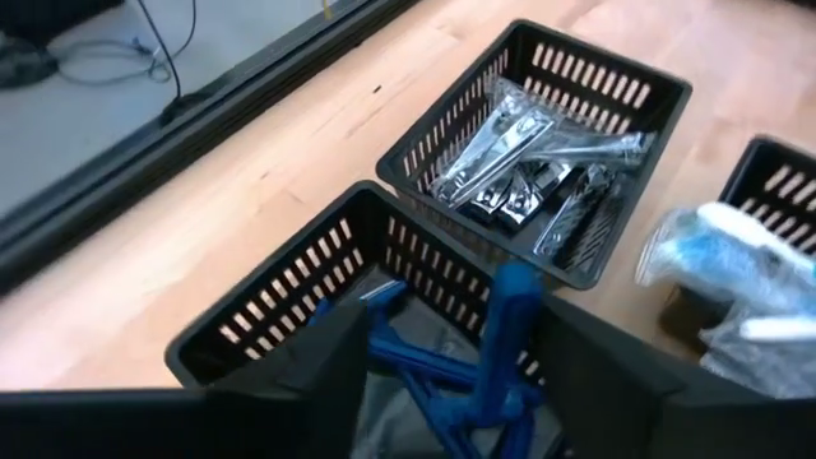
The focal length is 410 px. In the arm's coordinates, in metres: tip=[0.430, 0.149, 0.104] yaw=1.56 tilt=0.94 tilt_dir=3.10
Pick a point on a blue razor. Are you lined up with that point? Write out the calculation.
Blue razor: at (511, 324)
Going straight down, the gripper lands at: (426, 390)
Offset right in the picture ≈ 0.013 m
Offset up in the picture ≈ -0.010 m, after correcting for the viewing angle (in raw pixels, the point is above the landing spot)
Picture right, in the arm's axes = (cos(yaw), sin(yaw)) = (cos(1.56), sin(1.56)) = (0.011, 1.000)
Picture up, in the arm's axes = (-sin(yaw), cos(yaw)) = (-1.000, 0.011)
Move = offset right × picture right + offset up × picture up = 0.013 × (0.011, 1.000) + (-0.010) × (-1.000, 0.011) = (0.010, 0.013) m
New position = tip + move = (0.430, 0.149) + (0.010, 0.013) = (0.440, 0.162) m
Distance to move = √(0.010² + 0.013²) = 0.016 m
Lined up (within 0.02 m)? 0.016 < 0.02, so yes
